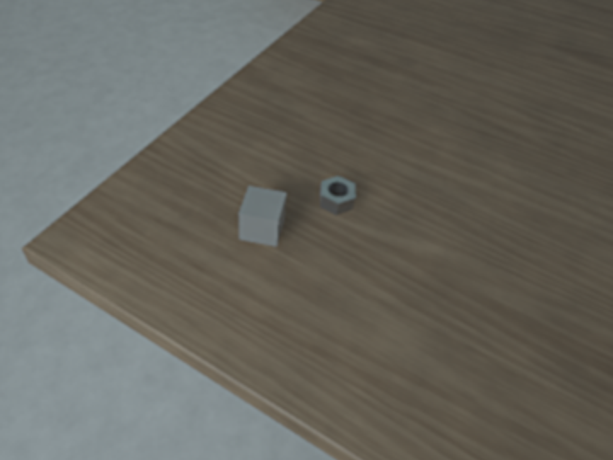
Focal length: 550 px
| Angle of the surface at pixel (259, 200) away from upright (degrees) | 90 degrees |
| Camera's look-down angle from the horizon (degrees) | 49 degrees |
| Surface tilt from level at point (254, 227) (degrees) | 90 degrees |
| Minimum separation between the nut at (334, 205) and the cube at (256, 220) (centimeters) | 4.5 cm |
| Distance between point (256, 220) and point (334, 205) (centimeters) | 10.1 cm |
